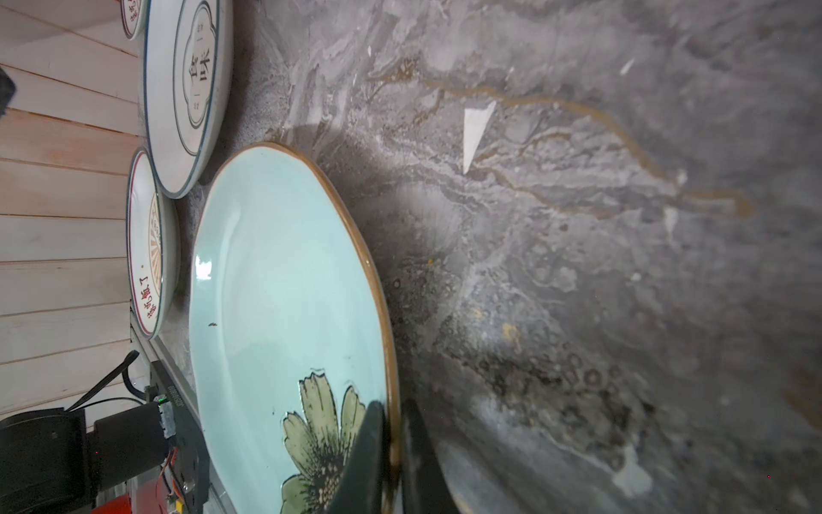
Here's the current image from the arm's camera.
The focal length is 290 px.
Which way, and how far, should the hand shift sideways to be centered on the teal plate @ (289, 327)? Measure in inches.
2.1 inches to the left
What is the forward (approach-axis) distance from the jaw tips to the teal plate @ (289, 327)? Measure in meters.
0.059 meters
